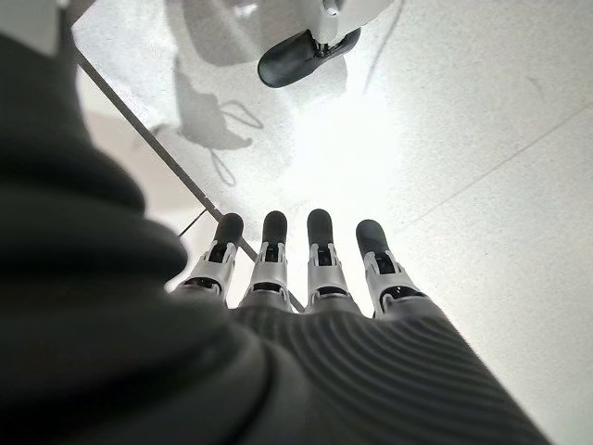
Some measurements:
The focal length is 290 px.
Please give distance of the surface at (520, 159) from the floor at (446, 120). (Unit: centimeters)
17.2
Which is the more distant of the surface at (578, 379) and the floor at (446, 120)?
surface at (578, 379)
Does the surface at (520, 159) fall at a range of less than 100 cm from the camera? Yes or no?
yes
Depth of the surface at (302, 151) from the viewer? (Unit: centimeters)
57.4
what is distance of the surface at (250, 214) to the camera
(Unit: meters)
0.595
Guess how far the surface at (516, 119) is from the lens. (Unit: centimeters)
57.3
